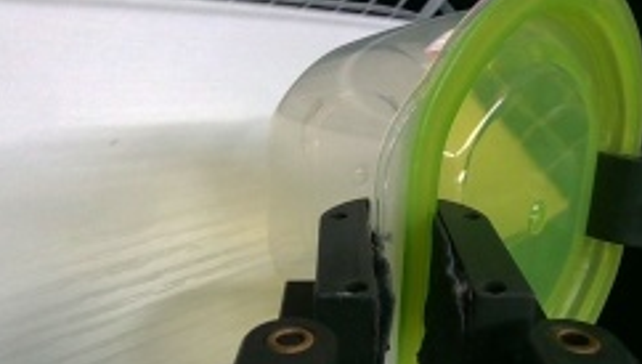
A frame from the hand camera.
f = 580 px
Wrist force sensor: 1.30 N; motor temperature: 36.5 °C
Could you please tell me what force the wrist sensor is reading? 1.30 N
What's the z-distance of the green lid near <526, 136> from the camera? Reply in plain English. 14.4 centimetres.
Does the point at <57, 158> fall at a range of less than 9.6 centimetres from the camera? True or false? false
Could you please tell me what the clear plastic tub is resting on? A white surface
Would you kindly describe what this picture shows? A black gripper is holding the rim of a translucent plastic container with a green lid, which is tipped on its side over a white surface.
